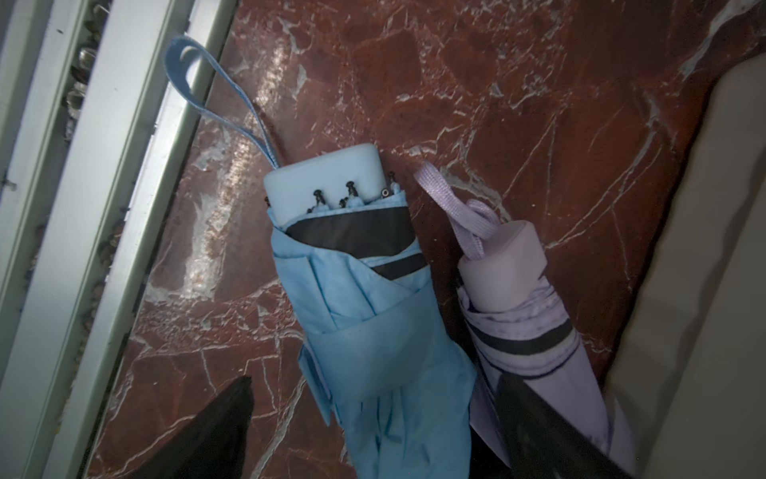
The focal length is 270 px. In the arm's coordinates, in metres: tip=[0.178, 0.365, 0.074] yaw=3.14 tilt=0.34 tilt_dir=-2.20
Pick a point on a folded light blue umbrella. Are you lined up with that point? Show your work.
Folded light blue umbrella: pixel (373, 331)
Where the gripper would land: (369, 358)
Gap right in the image ≈ 0.002 m
Gap up in the image ≈ 0.010 m
Image right, in the arm's axes = (cos(yaw), sin(yaw)) = (cos(3.14), sin(3.14)) = (-1.000, 0.002)
Image up, in the arm's axes = (-sin(yaw), cos(yaw)) = (-0.002, -1.000)
Move = gap right · image right + gap up · image up = 0.002 · (-1.000, 0.002) + 0.010 · (-0.002, -1.000) = (-0.002, -0.010) m
Goal = tip + move = (0.178, 0.365) + (-0.002, -0.010) = (0.176, 0.355) m
Length of the move = √((-0.002)² + (-0.010)²) = 0.010 m
Lined up (within 0.02 m)? 0.010 < 0.02, so yes
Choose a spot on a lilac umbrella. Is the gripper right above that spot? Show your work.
Lilac umbrella: pixel (522, 323)
Where the gripper would land: (369, 358)
Gap right in the image ≈ 0.070 m
Gap up in the image ≈ 0.008 m
Image right, in the arm's axes = (cos(yaw), sin(yaw)) = (cos(3.14), sin(3.14)) = (-1.000, 0.002)
Image up, in the arm's axes = (-sin(yaw), cos(yaw)) = (-0.002, -1.000)
Move = gap right · image right + gap up · image up = 0.070 · (-1.000, 0.002) + 0.008 · (-0.002, -1.000) = (-0.070, -0.008) m
Goal = tip + move = (0.178, 0.365) + (-0.070, -0.008) = (0.108, 0.357) m
Length of the move = √((-0.070)² + (-0.008)²) = 0.070 m
Lined up (within 0.02 m)? 0.070 ≥ 0.02, so no
